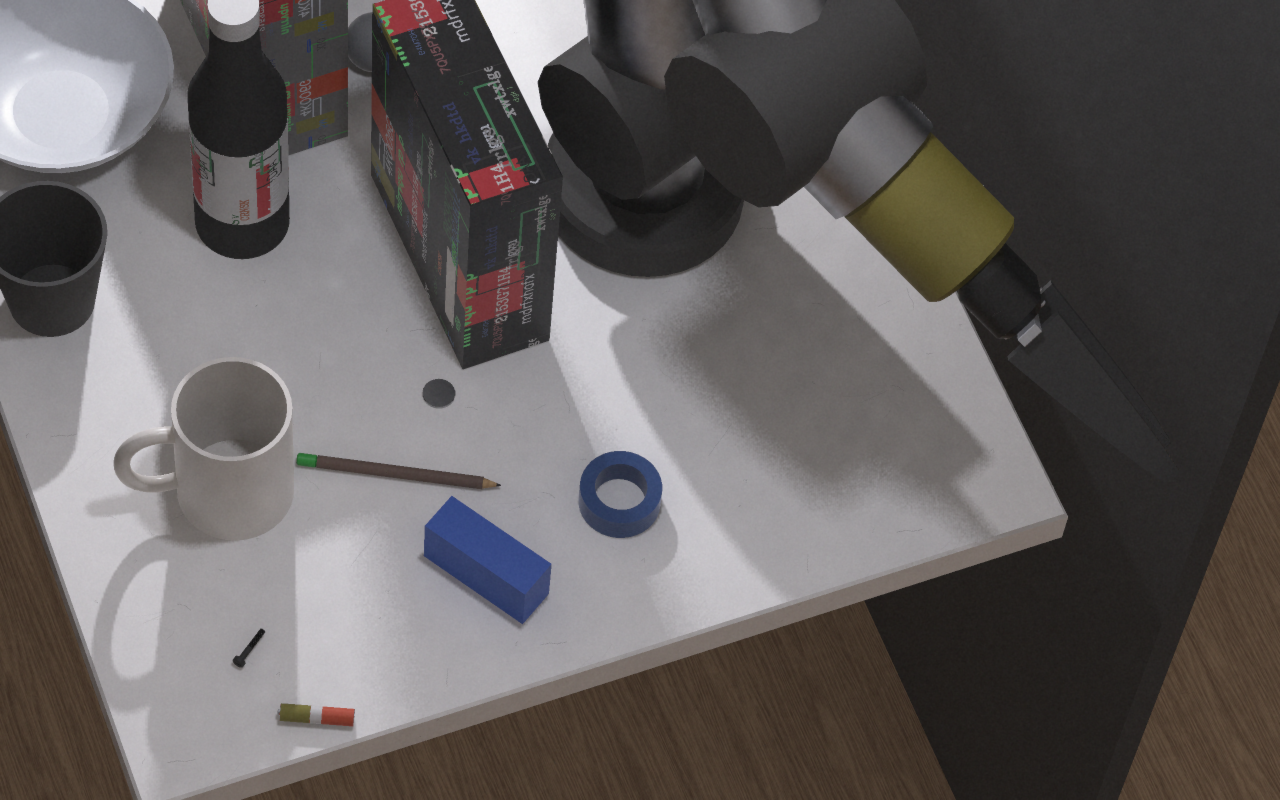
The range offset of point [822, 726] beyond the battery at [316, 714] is 89cm.
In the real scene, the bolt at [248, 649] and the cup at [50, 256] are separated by 30cm, point to point.
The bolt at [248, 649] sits 241cm from the camera.
